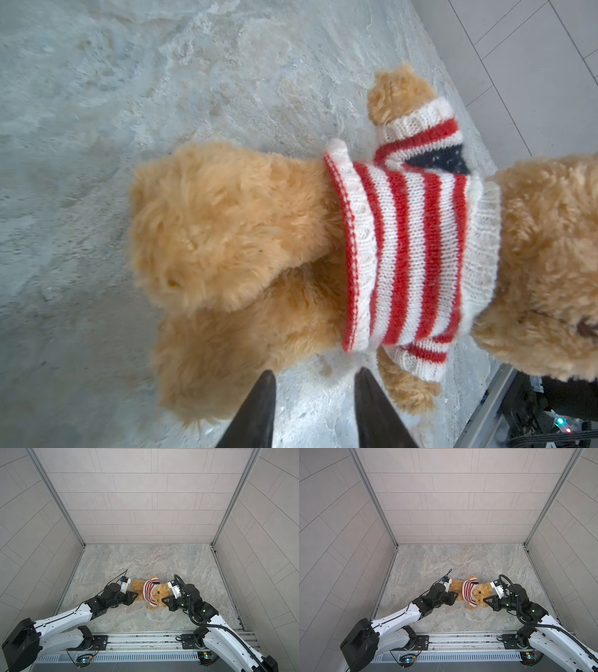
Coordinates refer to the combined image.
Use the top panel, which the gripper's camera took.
tcp to the dark nose seen at (590, 329) along the approach axis, how far
Answer: About 1.9 cm.
In the gripper's frame of reference, is the dark nose seen at (590, 329) up or down from the jaws' axis, and how much?
Answer: 0.5 cm up.
Where does the dark nose seen at (590, 329) sit laterally compared with the fingertips?
Answer: 12.2 cm to the right.
